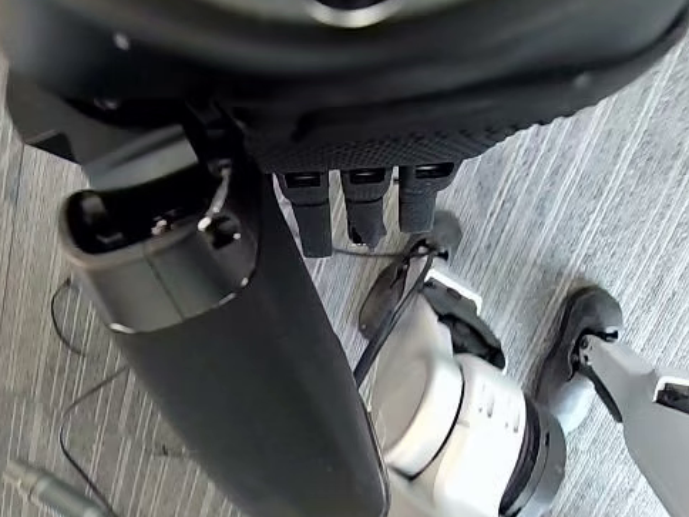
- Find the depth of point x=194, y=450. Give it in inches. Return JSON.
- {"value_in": 3.2}
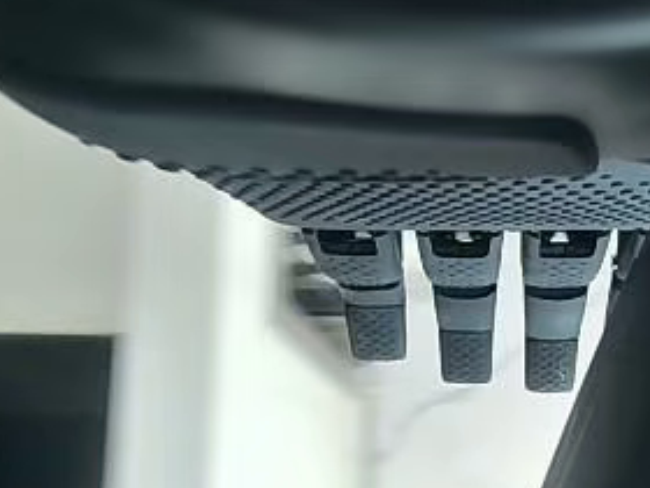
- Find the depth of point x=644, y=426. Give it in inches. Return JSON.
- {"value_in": 2.3}
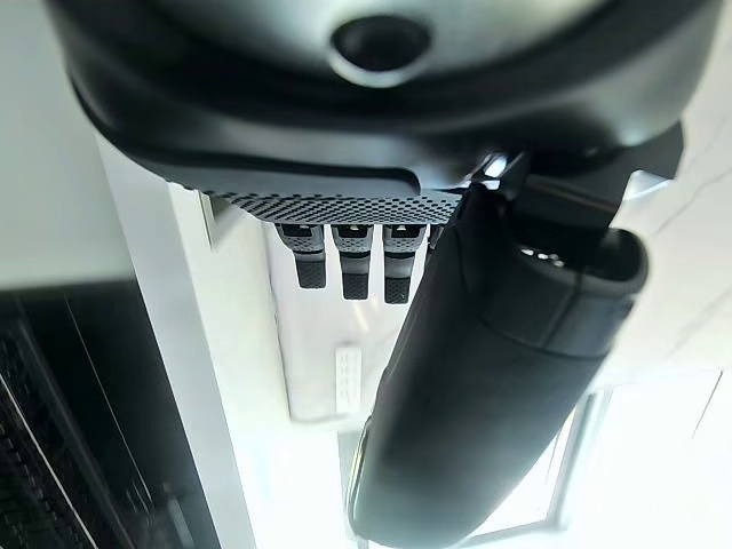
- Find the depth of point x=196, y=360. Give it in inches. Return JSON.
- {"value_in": 13.0}
